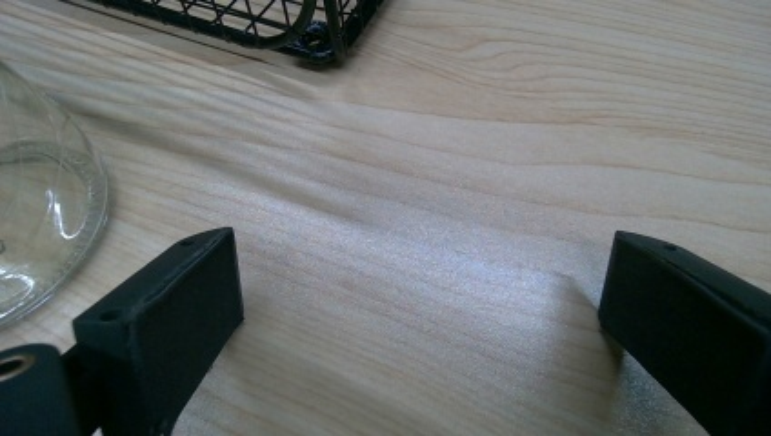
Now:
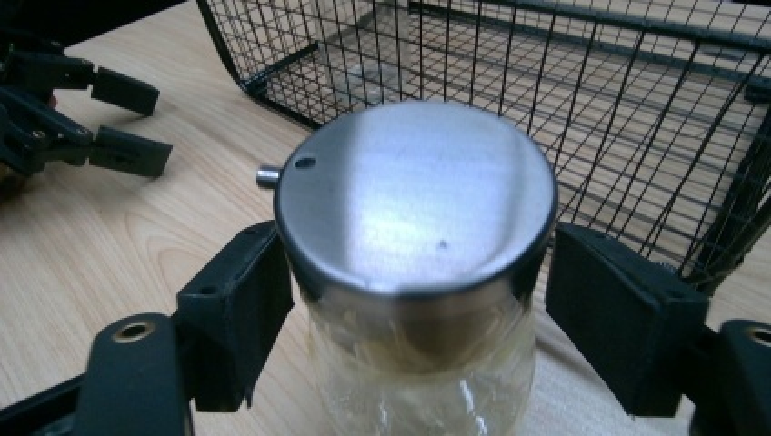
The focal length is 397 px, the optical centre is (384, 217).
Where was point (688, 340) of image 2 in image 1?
on the gripper
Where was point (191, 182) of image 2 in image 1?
out of view
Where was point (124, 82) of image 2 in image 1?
out of view
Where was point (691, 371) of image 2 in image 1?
on the gripper
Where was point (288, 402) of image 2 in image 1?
out of view
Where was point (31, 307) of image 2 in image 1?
out of view
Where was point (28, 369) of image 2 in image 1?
out of view
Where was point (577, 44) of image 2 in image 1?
out of view
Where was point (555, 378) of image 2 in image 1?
[177, 176]
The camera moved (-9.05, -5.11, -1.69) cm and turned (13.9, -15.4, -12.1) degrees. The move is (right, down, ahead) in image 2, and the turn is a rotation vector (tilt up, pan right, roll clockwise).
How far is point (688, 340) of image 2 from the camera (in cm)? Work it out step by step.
Same point in image 1: it moves with the camera, so can't triangulate
Estimated depth ≈ 6.0 cm
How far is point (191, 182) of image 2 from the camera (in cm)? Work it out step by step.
Same point in image 1: out of view, so can't triangulate
Estimated depth ≈ 24.6 cm
